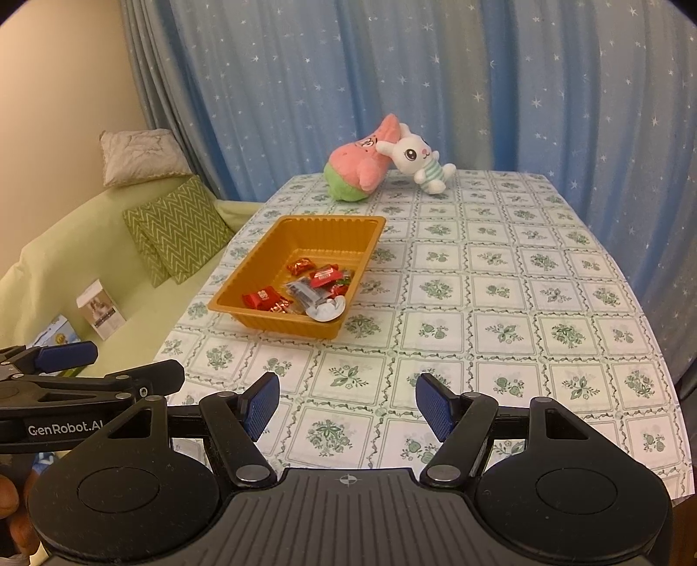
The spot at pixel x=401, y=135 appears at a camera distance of 72cm.
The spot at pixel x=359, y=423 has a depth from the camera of 36cm.
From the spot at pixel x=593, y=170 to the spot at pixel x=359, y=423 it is 101cm.
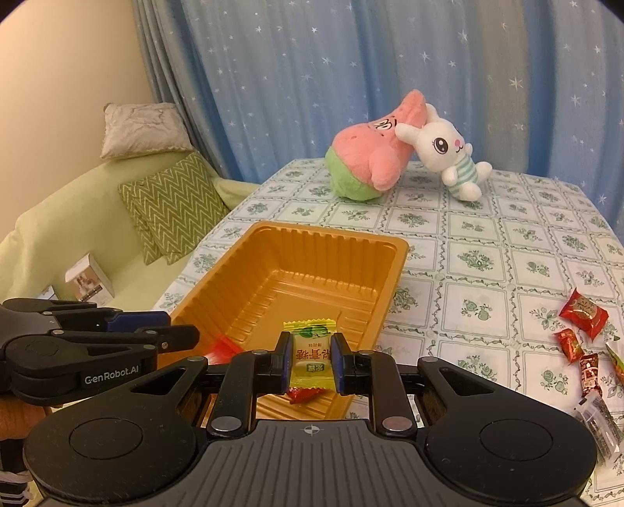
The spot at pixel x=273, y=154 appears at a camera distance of 116cm.
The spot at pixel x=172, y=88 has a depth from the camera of 112cm.
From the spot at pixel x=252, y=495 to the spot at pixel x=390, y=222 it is 46cm.
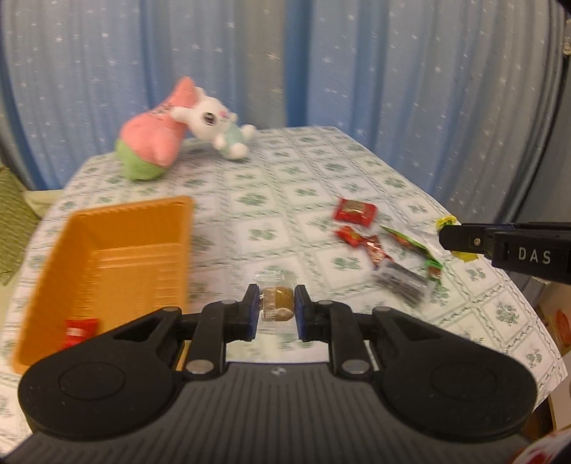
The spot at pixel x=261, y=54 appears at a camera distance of 64cm.
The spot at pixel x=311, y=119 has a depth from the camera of 85cm.
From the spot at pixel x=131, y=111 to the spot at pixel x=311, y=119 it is 64cm.
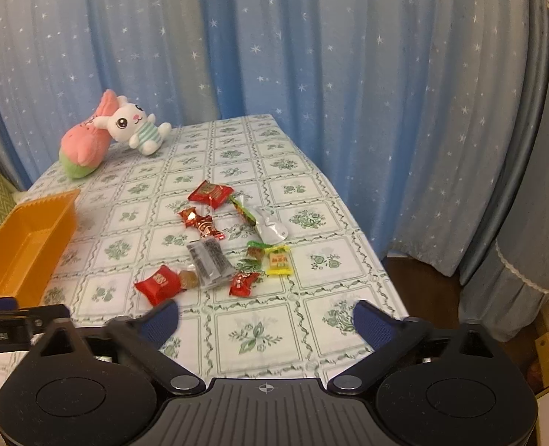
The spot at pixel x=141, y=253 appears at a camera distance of 38cm.
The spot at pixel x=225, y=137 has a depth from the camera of 70cm.
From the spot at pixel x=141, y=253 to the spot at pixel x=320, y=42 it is 79cm.
